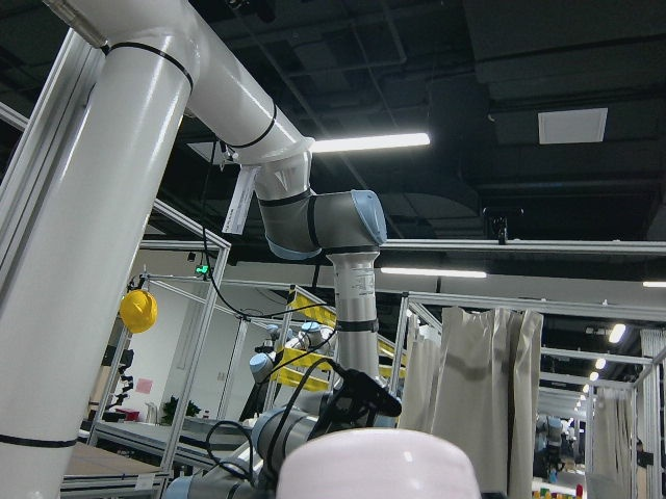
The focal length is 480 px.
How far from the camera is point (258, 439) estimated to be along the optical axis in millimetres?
717

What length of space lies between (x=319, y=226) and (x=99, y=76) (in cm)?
47.5

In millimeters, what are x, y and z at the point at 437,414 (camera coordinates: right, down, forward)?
(440, 710, 2051)

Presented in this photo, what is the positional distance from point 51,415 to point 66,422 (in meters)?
0.023

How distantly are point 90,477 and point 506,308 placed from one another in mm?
1670

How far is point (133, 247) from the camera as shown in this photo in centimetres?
64.2

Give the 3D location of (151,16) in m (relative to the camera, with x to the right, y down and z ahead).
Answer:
(-0.247, -0.313, 0.648)

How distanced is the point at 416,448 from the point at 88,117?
2.141 ft

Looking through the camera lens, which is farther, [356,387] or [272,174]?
[272,174]

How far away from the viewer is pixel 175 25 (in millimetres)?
673

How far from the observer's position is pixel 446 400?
2.061 meters

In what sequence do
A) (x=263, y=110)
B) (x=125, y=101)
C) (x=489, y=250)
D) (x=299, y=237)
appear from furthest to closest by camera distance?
(x=489, y=250)
(x=299, y=237)
(x=263, y=110)
(x=125, y=101)

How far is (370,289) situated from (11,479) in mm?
625

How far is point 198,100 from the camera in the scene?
77.2cm

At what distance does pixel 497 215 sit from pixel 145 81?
123.1cm

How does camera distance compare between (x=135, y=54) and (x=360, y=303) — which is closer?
(x=135, y=54)

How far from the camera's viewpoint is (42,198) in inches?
28.33

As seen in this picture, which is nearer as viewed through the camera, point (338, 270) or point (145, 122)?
point (145, 122)

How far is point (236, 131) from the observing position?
0.857m

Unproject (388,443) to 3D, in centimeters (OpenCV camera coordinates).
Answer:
(1.3, 4.8, 11.7)

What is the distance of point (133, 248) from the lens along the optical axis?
0.642 m

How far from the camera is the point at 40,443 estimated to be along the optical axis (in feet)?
1.690

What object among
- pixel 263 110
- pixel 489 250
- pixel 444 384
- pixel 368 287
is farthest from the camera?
pixel 444 384
